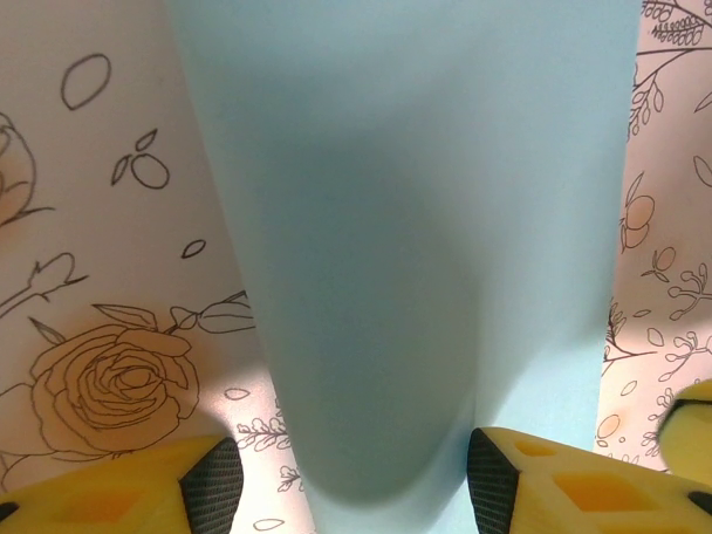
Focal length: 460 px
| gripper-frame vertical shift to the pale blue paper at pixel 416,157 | up 2 inches |
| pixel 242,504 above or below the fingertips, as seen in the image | below |
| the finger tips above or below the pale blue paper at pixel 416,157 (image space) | below |
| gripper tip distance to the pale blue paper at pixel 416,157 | 2 inches |
